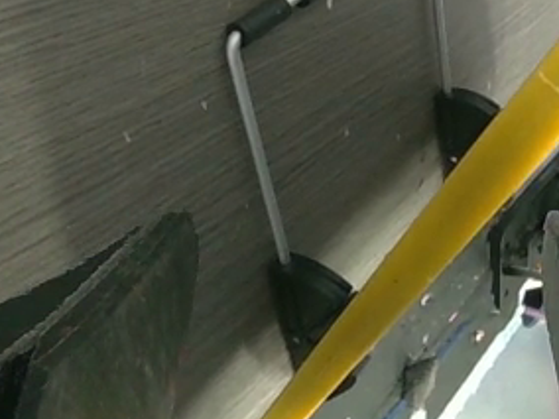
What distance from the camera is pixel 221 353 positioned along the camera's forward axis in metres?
0.318

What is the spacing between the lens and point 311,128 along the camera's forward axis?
0.330 meters

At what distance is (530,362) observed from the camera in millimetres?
668

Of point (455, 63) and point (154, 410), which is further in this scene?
point (455, 63)

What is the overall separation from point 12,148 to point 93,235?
0.137ft

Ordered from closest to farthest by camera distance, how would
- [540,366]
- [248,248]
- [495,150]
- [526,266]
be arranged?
[495,150]
[248,248]
[526,266]
[540,366]

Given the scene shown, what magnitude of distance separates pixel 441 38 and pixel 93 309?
0.337m

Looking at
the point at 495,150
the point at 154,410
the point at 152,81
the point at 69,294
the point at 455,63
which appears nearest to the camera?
the point at 495,150

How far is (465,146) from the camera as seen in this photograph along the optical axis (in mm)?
431

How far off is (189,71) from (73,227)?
64 mm

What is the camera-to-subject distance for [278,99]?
307 mm

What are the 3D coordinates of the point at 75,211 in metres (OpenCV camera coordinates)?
(-0.061, 0.000, 0.244)

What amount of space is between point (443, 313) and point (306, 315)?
0.187 metres

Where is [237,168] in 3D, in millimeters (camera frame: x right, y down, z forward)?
(-15, -16, 298)

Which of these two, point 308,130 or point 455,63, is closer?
point 308,130

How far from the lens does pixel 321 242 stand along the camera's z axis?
0.357 m

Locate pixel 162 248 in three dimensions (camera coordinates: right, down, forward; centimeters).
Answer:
(-1.8, 0.6, 12.7)

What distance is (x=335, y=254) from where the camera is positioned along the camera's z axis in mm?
369

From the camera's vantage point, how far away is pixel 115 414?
10.7 cm

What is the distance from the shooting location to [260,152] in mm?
301

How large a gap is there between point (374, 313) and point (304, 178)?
0.232 meters

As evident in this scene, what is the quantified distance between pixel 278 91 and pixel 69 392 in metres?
0.225
